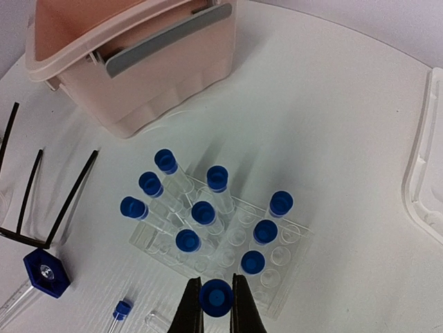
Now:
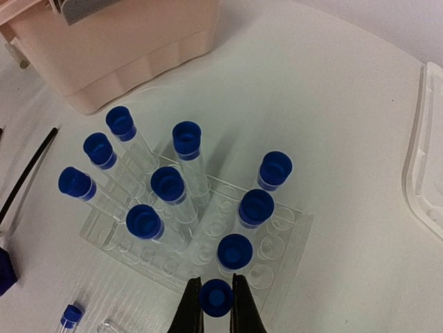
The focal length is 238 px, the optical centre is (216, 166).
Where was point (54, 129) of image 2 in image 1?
[94, 151]
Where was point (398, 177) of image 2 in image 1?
[398, 185]
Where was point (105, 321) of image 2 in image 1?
[151, 312]
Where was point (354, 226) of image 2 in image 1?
[356, 230]
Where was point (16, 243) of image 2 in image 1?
[67, 251]
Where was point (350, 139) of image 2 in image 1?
[355, 153]
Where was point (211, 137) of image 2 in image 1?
[234, 156]
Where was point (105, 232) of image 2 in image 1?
[149, 240]
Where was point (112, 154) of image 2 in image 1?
[161, 187]
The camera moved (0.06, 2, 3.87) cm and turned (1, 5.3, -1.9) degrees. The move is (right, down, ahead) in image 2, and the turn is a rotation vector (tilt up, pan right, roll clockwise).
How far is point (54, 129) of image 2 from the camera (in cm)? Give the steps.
In image 1: (94, 151)
Lens distortion: too large to triangulate
Depth ~ 20.8 cm
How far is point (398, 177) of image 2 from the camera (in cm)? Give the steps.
In image 1: (398, 185)
Lens distortion: too large to triangulate
Depth ~ 18.5 cm
